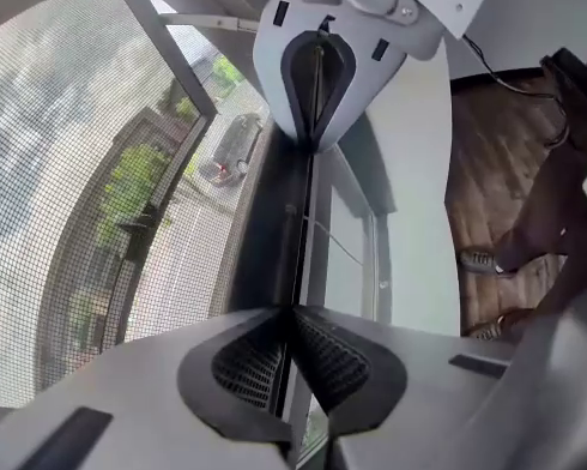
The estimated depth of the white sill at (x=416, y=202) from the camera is 79.2cm.
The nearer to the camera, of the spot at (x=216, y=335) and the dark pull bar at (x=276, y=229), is the spot at (x=216, y=335).
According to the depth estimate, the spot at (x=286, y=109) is 11.4cm from the camera.
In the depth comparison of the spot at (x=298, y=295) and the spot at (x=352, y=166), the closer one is the spot at (x=298, y=295).
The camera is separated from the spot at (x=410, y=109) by 39.3cm.
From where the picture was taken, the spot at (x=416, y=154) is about 53.7cm away.
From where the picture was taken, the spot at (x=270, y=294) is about 11.3cm away.
